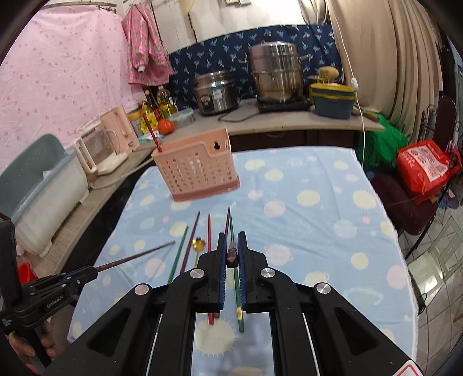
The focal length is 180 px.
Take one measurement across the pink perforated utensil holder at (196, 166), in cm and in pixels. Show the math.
Physical size ≈ 16.0 cm
Edges: (187, 137), (203, 197)
Size in the image = √((203 − 187)² + (197 − 137)²) = 62 px
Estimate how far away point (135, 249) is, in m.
0.367
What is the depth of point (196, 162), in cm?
40.4
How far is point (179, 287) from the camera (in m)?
0.063
